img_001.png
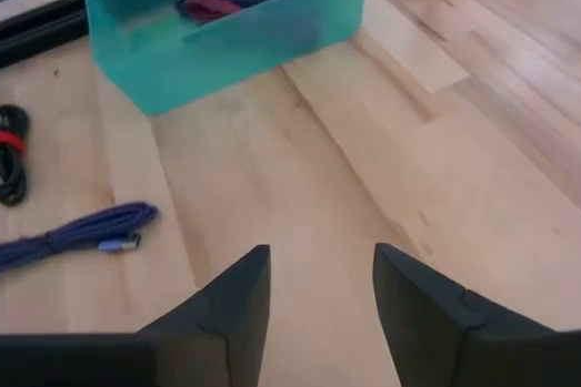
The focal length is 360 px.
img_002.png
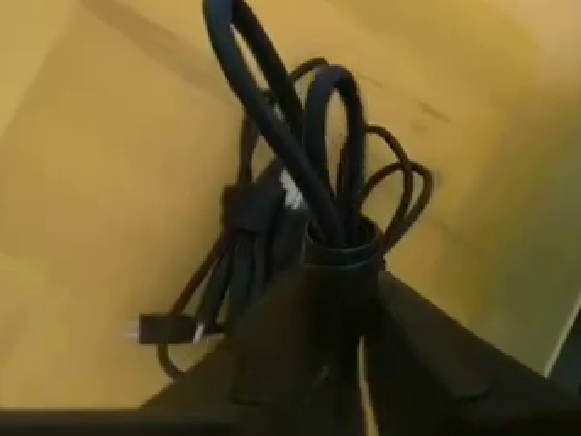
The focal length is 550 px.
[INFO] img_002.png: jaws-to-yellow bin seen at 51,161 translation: Left by 9.2 cm / up by 0.1 cm / forward by 8.9 cm
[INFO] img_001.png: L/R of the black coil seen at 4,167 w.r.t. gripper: Left
